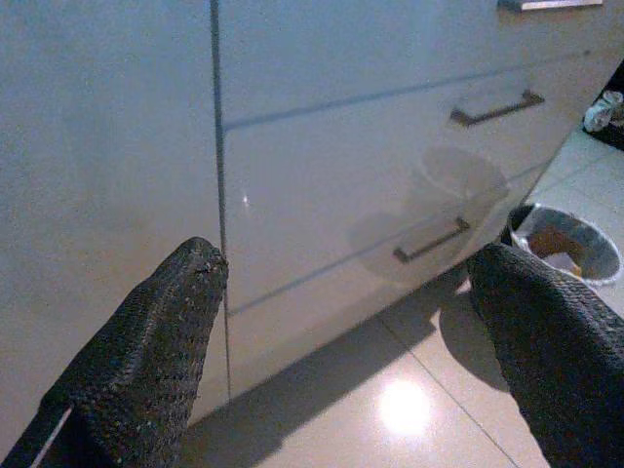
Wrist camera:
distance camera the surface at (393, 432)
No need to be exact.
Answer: Around 0.77 metres
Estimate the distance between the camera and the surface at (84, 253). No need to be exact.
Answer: Around 0.29 metres
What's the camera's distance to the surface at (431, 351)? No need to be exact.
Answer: Around 0.89 metres
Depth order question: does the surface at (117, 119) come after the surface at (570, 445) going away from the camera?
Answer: Yes
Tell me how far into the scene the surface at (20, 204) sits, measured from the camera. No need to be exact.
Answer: Around 0.24 metres
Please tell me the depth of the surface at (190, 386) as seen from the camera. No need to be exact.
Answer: Around 0.08 metres
